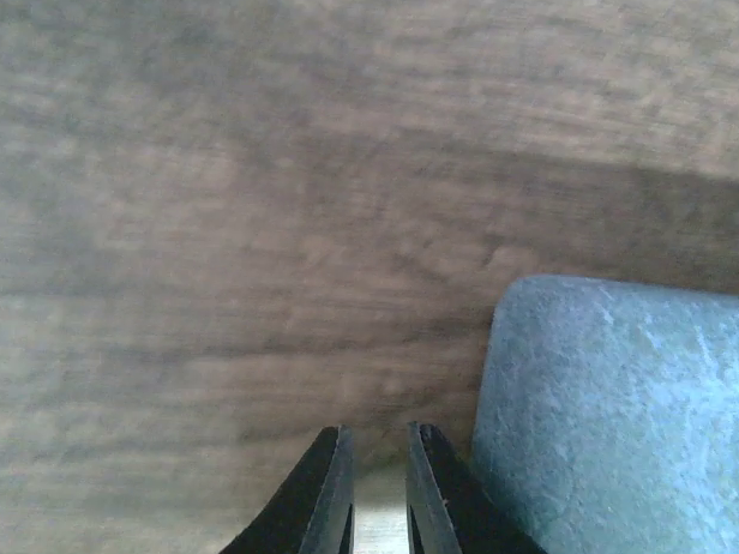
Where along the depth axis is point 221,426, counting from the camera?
about 9.6 centimeters
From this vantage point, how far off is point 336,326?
about 9.6 centimeters
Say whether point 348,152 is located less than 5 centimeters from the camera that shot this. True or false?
false
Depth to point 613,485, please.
about 6.4 centimeters
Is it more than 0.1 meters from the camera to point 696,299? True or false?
false
